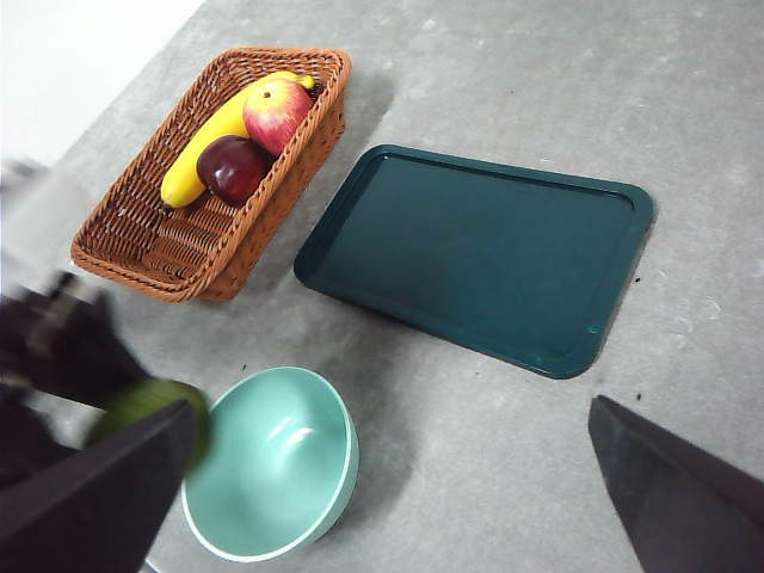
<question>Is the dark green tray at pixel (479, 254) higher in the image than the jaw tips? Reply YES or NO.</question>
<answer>YES</answer>
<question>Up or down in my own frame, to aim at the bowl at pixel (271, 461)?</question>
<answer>down</answer>
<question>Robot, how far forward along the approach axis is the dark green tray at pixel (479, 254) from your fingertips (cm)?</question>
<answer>about 30 centimetres</answer>
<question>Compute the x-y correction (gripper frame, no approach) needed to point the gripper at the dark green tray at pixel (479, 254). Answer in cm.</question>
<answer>7 centimetres to the right, 6 centimetres down</answer>
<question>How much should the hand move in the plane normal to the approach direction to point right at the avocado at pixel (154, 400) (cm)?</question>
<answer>11 centimetres to the left, 7 centimetres down</answer>
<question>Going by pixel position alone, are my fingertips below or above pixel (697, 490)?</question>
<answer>above</answer>
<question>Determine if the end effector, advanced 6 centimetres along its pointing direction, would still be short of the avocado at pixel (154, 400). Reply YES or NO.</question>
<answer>YES</answer>
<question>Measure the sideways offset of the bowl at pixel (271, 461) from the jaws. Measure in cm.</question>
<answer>9 centimetres to the left</answer>
